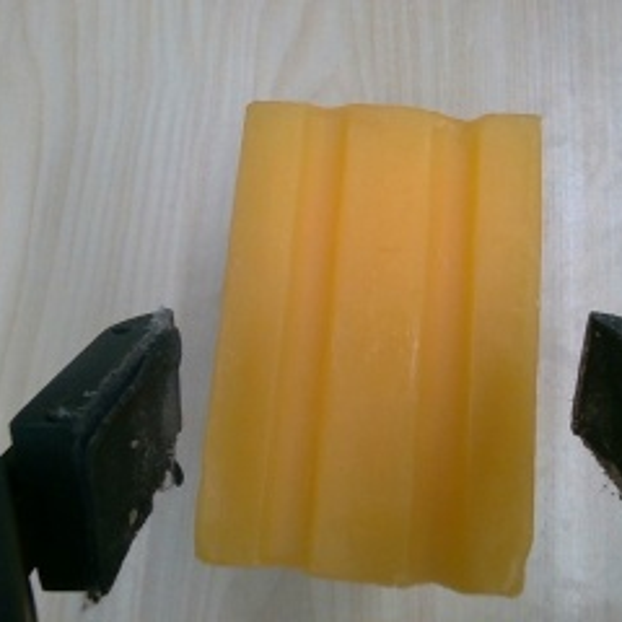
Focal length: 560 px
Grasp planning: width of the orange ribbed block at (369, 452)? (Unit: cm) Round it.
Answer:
I'd say 7 cm.
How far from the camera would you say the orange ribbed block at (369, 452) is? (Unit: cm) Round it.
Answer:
About 12 cm.
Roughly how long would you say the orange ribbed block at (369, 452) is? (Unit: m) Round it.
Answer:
Roughly 0.10 m.
